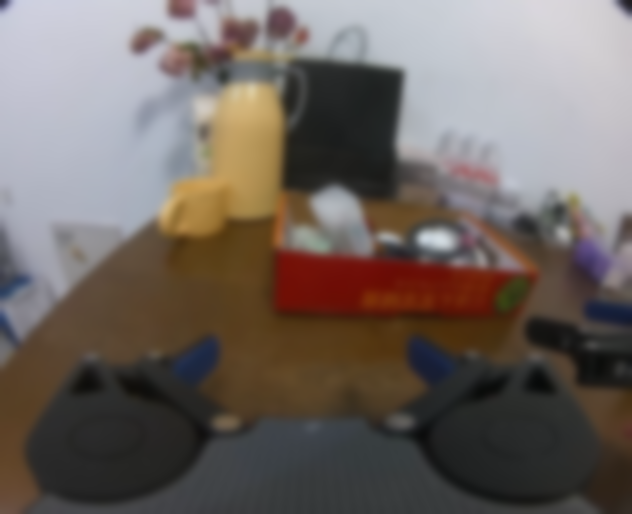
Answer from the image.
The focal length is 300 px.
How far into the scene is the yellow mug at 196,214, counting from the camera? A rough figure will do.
436 mm

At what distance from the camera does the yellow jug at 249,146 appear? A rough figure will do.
469 mm

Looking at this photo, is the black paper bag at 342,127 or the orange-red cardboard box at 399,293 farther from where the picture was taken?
The black paper bag

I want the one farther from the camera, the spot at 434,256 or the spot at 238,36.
The spot at 238,36

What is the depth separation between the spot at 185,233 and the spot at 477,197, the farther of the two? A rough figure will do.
237 mm

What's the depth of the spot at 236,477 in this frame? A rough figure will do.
42 mm

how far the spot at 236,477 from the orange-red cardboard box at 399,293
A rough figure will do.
270 mm

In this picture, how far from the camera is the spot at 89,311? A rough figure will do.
270 mm

